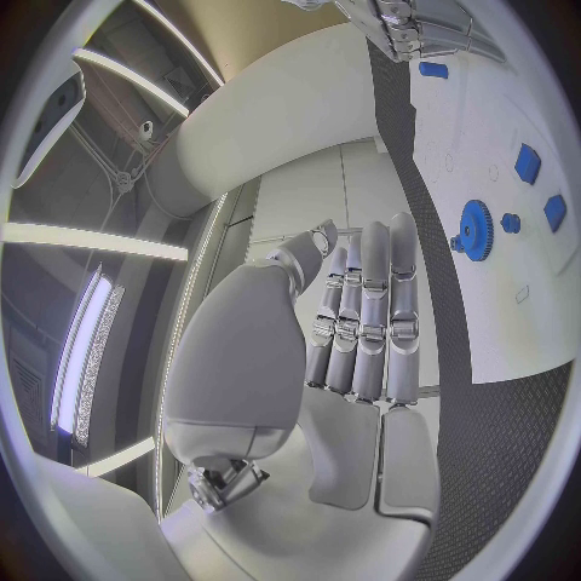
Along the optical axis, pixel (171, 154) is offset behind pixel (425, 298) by 0.33 m.
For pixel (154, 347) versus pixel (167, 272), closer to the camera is pixel (154, 347).
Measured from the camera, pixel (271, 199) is 1.53 m away.
